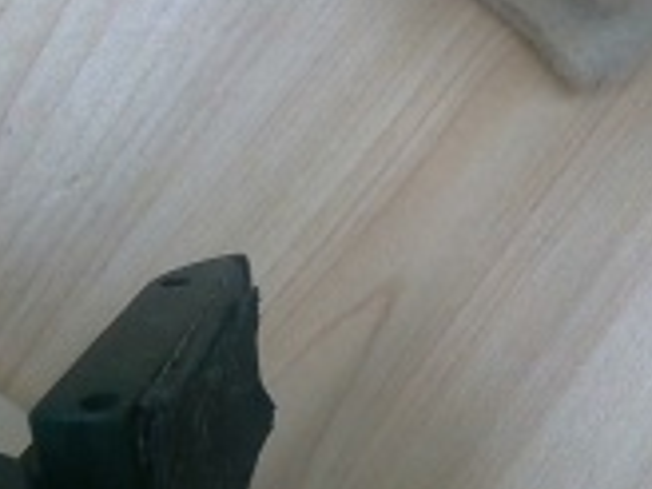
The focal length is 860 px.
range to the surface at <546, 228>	179 mm.
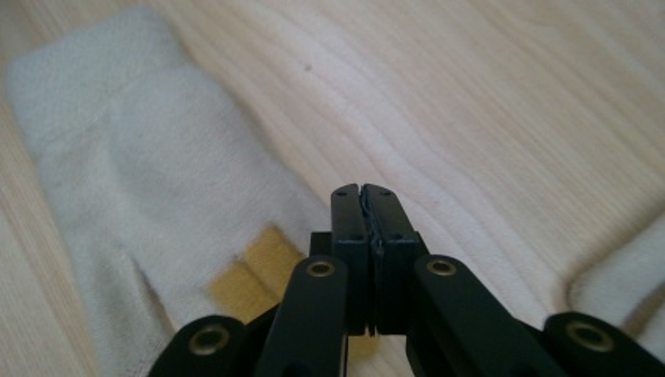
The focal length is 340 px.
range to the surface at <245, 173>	137 mm.
